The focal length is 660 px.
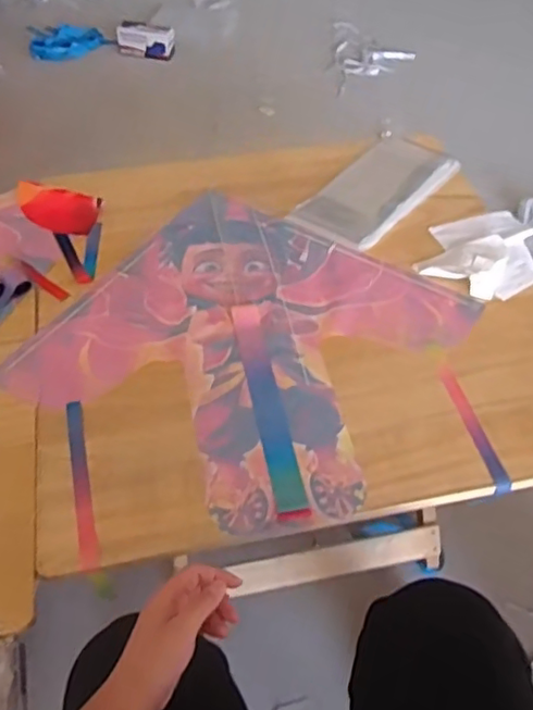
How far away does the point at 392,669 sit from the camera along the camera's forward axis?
670mm

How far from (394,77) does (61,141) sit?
3.955 ft

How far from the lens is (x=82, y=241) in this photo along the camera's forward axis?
1.081 metres

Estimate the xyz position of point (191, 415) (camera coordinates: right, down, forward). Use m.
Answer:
(-0.098, 0.079, 0.871)

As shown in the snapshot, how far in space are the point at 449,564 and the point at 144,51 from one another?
2073mm

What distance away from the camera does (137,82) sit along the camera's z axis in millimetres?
2376

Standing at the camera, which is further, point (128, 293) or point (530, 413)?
point (128, 293)

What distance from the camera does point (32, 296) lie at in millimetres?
993

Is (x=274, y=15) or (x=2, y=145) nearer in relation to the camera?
(x=2, y=145)

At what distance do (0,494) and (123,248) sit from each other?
1.472 feet

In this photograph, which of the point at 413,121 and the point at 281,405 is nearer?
the point at 281,405

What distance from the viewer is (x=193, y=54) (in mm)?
2484

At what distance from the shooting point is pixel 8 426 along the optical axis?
85.6 cm

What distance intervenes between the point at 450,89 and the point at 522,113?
265 mm

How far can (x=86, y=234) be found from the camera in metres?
1.091

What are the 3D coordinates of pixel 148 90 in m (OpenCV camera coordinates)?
(-0.424, -0.950, 2.350)

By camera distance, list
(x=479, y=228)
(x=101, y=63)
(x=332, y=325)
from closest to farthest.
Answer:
(x=332, y=325) < (x=479, y=228) < (x=101, y=63)

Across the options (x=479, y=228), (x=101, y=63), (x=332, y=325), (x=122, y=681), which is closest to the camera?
(x=122, y=681)

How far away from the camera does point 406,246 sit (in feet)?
3.573

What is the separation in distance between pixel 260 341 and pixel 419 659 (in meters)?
0.459

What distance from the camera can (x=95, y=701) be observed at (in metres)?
0.557

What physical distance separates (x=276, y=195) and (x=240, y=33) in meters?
1.713

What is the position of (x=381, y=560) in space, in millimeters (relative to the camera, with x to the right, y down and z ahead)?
(205, 367, 1205)
